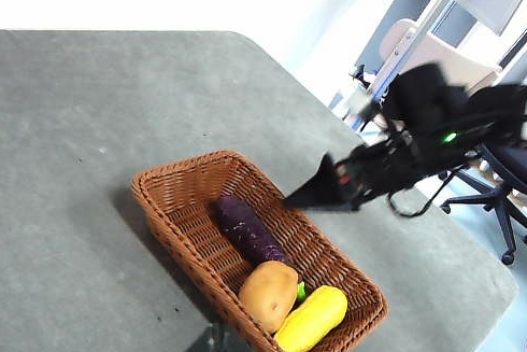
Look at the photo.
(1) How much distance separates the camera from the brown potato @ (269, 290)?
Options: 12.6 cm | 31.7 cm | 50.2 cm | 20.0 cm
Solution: 50.2 cm
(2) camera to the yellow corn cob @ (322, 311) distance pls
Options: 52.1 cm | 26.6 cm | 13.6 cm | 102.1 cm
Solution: 52.1 cm
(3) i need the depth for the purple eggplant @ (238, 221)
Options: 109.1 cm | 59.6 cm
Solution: 59.6 cm
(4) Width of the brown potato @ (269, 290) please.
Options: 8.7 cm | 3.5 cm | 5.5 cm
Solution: 5.5 cm
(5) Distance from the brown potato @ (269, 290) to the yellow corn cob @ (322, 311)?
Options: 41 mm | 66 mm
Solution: 66 mm
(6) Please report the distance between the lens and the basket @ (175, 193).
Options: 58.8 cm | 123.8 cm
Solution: 58.8 cm
